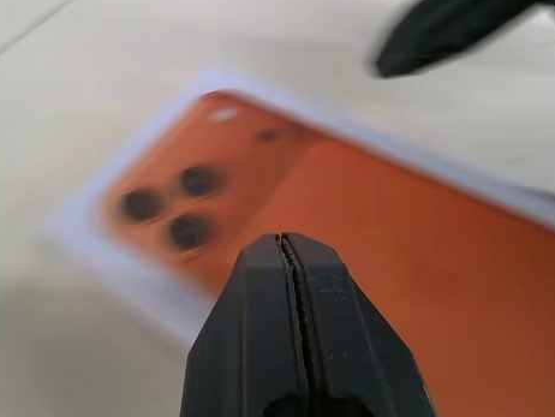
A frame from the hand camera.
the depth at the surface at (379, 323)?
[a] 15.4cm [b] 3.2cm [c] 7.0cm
c
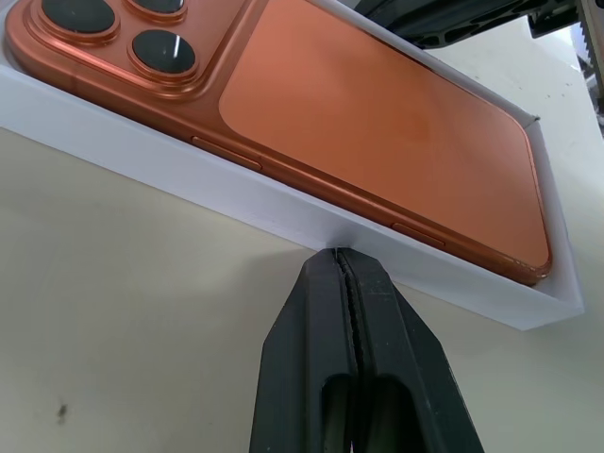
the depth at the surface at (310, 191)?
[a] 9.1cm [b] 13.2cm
a
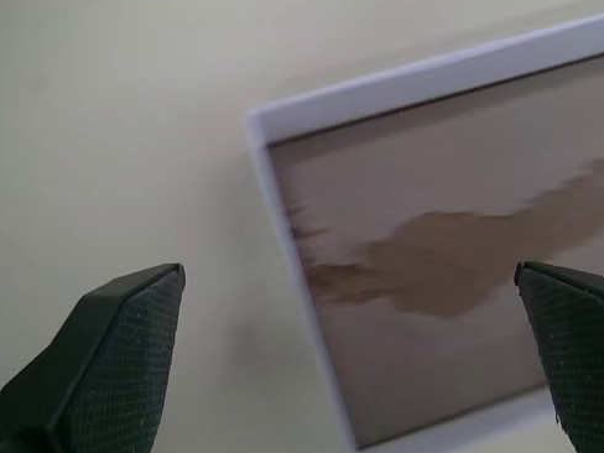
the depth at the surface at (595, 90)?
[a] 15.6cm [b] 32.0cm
a
